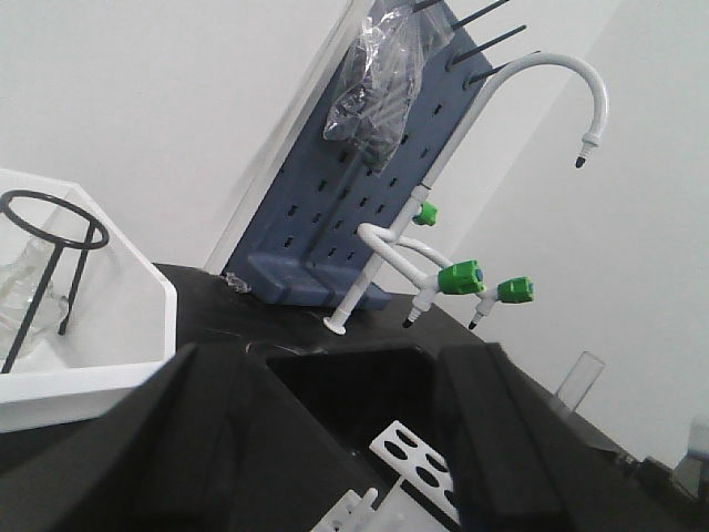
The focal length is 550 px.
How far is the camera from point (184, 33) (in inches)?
24.05

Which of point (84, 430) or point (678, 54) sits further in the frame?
point (678, 54)

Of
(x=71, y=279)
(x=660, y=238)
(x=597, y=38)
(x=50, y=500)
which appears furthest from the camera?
(x=597, y=38)

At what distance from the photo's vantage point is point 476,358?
106 mm

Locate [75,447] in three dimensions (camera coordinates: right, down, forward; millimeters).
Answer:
(-37, 28, 77)

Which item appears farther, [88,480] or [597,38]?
[597,38]

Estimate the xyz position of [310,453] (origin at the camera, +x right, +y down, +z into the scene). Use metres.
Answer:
(-0.029, 0.216, 0.563)

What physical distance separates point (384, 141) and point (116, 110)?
0.390 metres

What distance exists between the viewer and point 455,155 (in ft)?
4.089

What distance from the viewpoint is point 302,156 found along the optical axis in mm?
820

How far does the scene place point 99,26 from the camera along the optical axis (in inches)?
21.37

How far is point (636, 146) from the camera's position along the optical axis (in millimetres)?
1328

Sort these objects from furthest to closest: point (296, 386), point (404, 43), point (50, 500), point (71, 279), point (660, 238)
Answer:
point (660, 238) > point (404, 43) > point (296, 386) > point (71, 279) > point (50, 500)

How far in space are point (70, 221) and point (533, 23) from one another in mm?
988

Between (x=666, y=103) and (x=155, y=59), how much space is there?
3.978ft

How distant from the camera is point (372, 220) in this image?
1070mm

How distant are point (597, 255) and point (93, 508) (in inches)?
57.26

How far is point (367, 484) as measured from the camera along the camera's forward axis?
0.566m

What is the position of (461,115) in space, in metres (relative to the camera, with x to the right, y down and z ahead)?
(0.243, -0.255, 1.078)

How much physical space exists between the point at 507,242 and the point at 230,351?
1446 millimetres

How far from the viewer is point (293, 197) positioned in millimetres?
856

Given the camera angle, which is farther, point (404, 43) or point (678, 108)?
point (678, 108)

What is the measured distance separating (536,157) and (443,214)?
0.317 metres
